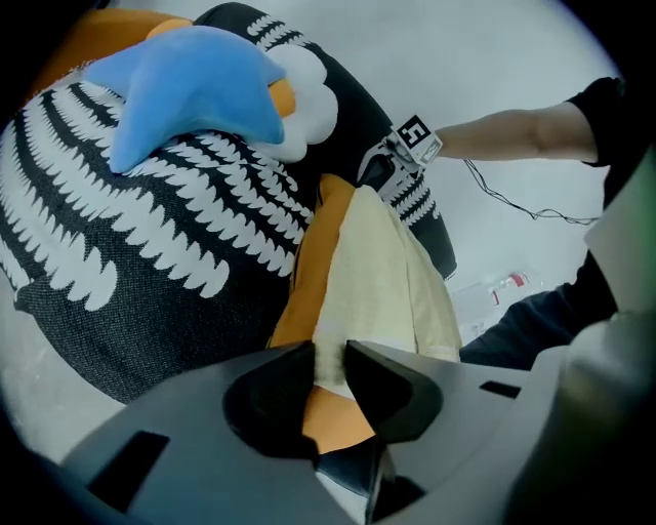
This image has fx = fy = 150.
- Taking depth into account, what's the distance between the spot at pixel (278,271) and the spot at pixel (395,164), in centimeters?
- About 32.7 centimetres apart.
- Between the spot at pixel (325,232) and the spot at pixel (411,168), which is further from where the shot was taken?
- That would be the spot at pixel (411,168).
- From the camera's point of view, how much farther is the spot at pixel (395,164) than the spot at pixel (355,195), in centimeters?
- Approximately 4.8 centimetres.
- The spot at pixel (355,195) is how far from the spot at pixel (286,133), in centimeters?
- Close to 22.2 centimetres.
- Which object has the greater depth, the spot at pixel (278,271) or the spot at pixel (217,272)?
- The spot at pixel (278,271) sits farther back.
- what depth is the spot at pixel (286,133) at
Measure in centimeters.
- Maybe 27.6 centimetres.
